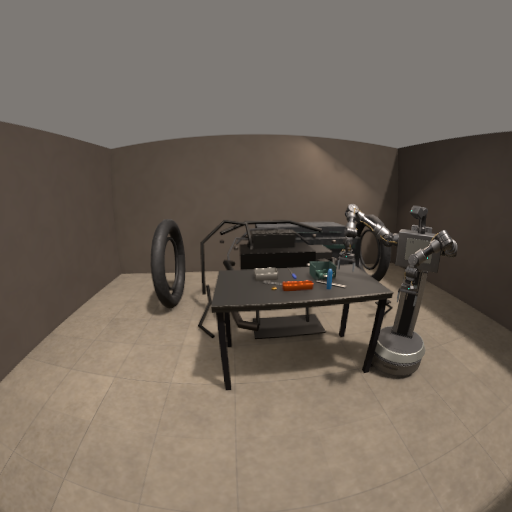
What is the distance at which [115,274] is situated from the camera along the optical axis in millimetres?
4187

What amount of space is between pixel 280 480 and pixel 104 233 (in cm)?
446.6

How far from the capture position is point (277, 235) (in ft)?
10.028

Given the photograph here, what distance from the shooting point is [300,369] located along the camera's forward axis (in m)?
1.914

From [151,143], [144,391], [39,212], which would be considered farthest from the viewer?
[151,143]

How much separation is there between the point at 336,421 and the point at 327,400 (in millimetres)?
218

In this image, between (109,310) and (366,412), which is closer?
(366,412)

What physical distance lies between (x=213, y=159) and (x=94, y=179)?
7.251ft

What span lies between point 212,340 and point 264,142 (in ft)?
11.360

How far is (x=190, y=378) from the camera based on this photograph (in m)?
1.803

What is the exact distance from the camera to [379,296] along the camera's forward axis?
1.535 metres

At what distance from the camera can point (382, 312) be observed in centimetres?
160.5

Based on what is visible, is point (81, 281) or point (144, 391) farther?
point (81, 281)

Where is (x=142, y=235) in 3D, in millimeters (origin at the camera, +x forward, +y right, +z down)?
(4296, -2232, -403)

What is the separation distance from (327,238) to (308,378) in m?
2.335

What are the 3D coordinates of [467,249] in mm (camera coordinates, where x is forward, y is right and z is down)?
(2652, 3281, -101)

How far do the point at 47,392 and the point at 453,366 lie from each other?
149.32 inches

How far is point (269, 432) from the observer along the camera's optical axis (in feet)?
4.209

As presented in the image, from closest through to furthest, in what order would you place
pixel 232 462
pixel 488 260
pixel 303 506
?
pixel 303 506, pixel 232 462, pixel 488 260

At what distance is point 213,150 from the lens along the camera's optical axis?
3998mm

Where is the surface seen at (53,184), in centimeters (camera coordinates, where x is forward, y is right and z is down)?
(228.7, -274.4, -96.9)

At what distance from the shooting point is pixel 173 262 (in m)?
4.485

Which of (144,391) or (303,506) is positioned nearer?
(303,506)
